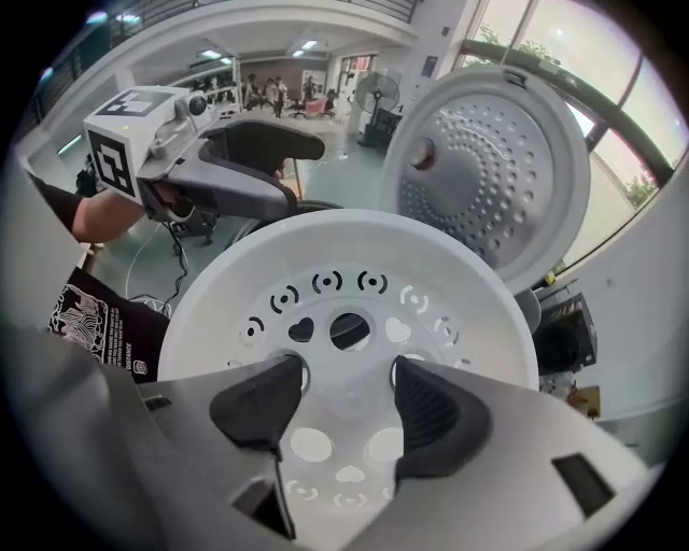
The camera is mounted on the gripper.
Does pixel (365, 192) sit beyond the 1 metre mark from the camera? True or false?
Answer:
True.
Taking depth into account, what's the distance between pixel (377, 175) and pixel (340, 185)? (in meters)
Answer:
Approx. 0.95 metres.
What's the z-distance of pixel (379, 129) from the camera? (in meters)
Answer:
Approx. 4.01 metres.
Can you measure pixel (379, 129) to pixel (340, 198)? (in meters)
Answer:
Approx. 3.92 metres.
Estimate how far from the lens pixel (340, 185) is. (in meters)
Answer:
Approx. 2.64 metres.
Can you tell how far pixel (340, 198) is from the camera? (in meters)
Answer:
Approx. 2.46 metres.
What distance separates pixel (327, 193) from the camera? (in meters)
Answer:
Approx. 2.49 metres.
